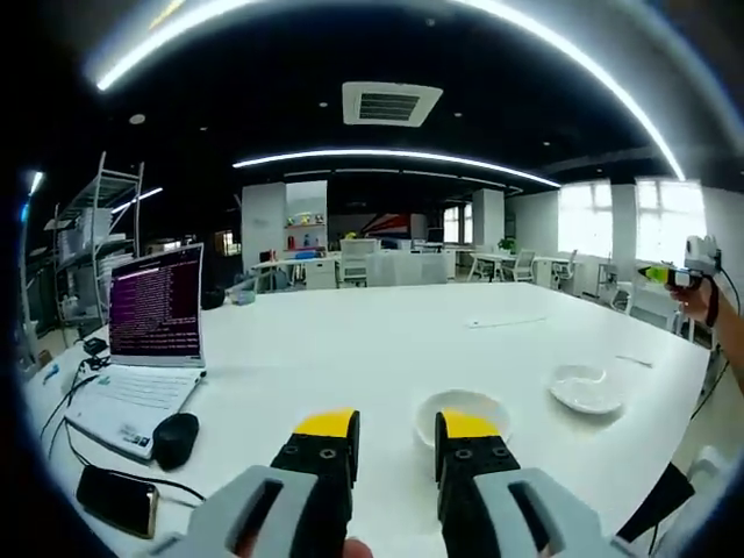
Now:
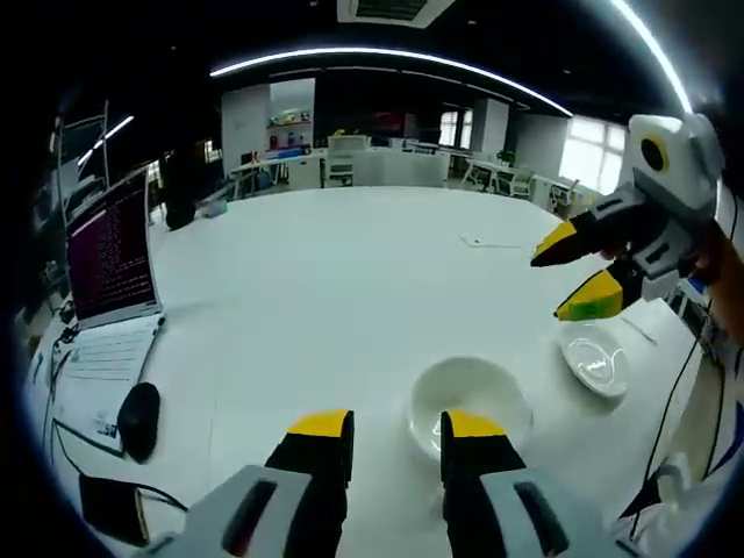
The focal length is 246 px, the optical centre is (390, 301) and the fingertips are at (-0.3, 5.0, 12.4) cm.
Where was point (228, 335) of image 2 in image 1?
[269, 391]
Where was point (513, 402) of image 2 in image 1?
[508, 425]
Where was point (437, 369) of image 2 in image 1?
[438, 398]
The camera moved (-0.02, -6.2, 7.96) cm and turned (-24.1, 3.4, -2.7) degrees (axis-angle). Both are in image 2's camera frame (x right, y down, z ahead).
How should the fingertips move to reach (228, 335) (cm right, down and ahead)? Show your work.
In image 1: (269, 391)
Lens distortion: too large to triangulate
Estimated depth ≈ 27.7 cm
Right of the camera ≈ -21.9 cm
Down from the camera ≈ 4.5 cm
From the fingertips = (right, down, depth) − fingertips = (-21.9, 4.5, 27.7) − (-0.3, 5.0, 12.4) = (-21.6, -0.5, 15.3) cm
Between the fingers? no
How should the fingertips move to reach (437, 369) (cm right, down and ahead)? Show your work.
In image 1: (438, 398)
Lens distortion: small
Corrected for the turn = (438, 398) rotated by (24.1, -3.4, 2.7) degrees = (418, 291)
Shift in y = 291 − 369 = -78 px
Pixels from centre = 291 − 301 = -10 px
Depth = (focal length × move down − pixels from centre × move ahead) ÷ shift = (246 × (-6.2) − (-10) × 7.96) ÷ (-78) = (-1525.2 − (-79.6)) ÷ (-78) = -1445.6 ÷ (-78) = 18.5 cm
Right of the camera ≈ 3.7 cm
Down from the camera ≈ 5.3 cm
From the fingertips = (right, down, depth) − fingertips = (3.7, 5.3, 18.5) − (-0.3, 5.0, 12.4) = (4.0, 0.3, 6.1) cm
Between the fingers? no
